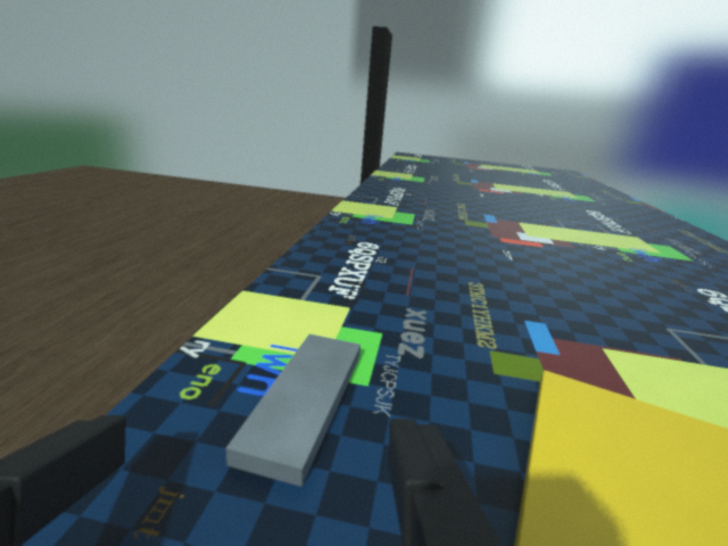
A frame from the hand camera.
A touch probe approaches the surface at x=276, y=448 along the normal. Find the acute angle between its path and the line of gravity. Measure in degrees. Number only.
0
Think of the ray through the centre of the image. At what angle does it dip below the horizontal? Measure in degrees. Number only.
23
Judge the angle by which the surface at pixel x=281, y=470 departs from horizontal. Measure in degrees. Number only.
89
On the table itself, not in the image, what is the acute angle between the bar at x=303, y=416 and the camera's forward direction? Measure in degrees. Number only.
12
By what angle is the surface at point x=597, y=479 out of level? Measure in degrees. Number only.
0
